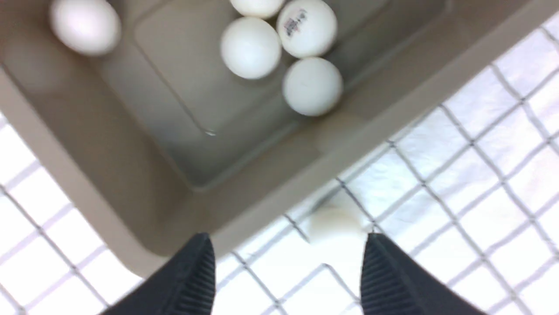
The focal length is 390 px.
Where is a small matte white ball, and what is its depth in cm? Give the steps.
Pixel: (313, 81)
Endpoints: (291, 107), (333, 65)
Span in pixels = √((333 − 291)² + (107 − 65)²) = 59 px
Actual span ≈ 4.0 cm
Depth = focal length × actual span ÷ span in pixels = 390 × 4.0 ÷ 59 = 26.4 cm
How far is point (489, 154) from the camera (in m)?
0.30
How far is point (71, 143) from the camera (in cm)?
20.7
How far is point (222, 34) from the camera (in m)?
0.29
